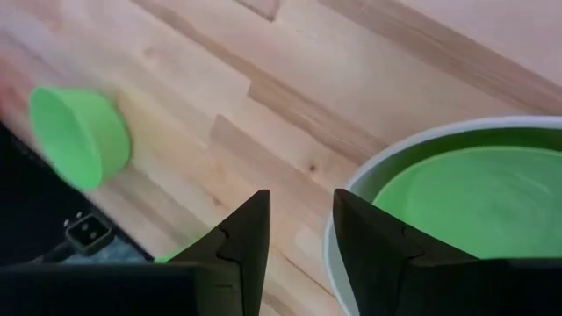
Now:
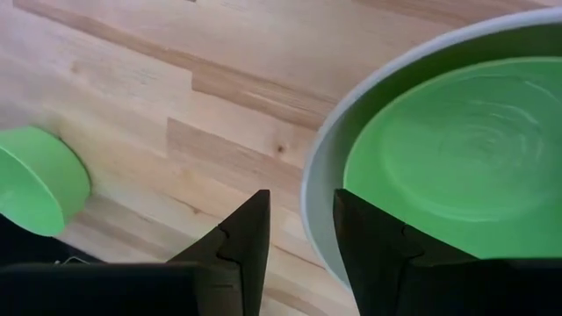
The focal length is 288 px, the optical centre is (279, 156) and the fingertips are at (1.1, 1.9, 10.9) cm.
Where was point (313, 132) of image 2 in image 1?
[346, 160]
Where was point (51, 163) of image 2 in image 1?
[102, 128]
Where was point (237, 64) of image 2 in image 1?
[293, 84]
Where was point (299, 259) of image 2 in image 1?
[304, 274]
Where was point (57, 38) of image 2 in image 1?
[141, 23]
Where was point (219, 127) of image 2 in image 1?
[261, 134]
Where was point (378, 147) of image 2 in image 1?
[407, 191]
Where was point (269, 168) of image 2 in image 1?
[297, 181]
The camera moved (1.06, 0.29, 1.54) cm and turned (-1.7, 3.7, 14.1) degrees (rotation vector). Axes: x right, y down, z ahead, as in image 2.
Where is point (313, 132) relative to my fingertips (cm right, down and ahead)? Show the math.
Match in image 1: (346, 160)
Lens distortion: small
Without the rotation = (346, 160) rotated by (1.7, -3.7, -14.1) degrees = (325, 138)
Parallax in x = 325 - 313 = 12 px
Pixels from centre = 325 - 279 = 46 px
Depth = (focal length × move right - pixels from centre × move ahead) / parallax = (288 × 1.06 - 46 × 1.54) / 12 = (305.28 - 70.84) / 12 = 234.44 / 12 = 19.5 cm
Right of the camera = (x - centre x) × depth / focal length = (313 - 279) × 19.5 / 288 = 2.3 cm
Down from the camera = (y - centre y) × depth / focal length = (132 - 156) × 19.5 / 288 = -1.6 cm
From the fingertips = (right, down, depth) - fingertips = (2.3, -1.6, 19.5) - (1.1, 1.9, 10.9) = (1.2, -3.5, 8.6) cm
Between the fingers? no
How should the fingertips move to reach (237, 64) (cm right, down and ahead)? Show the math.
Match in image 1: (293, 84)
Lens distortion: small
Without the rotation = (293, 84) rotated by (1.7, -3.7, -14.1) degrees = (255, 76)
Parallax in x = 255 - 237 = 18 px
Pixels from centre = 255 - 279 = -24 px
Depth = (focal length × move right - pixels from centre × move ahead) / parallax = (288 × 1.06 - (-24) × 1.54) / 18 = (305.28 - (-36.96)) / 18 = 342.24 / 18 = 19.0 cm
Right of the camera = (x - centre x) × depth / focal length = (237 - 279) × 19.0 / 288 = -2.8 cm
Down from the camera = (y - centre y) × depth / focal length = (64 - 156) × 19.0 / 288 = -6.1 cm
From the fingertips = (right, down, depth) - fingertips = (-2.8, -6.1, 19.0) - (1.1, 1.9, 10.9) = (-3.9, -8.0, 8.1) cm
Between the fingers? no
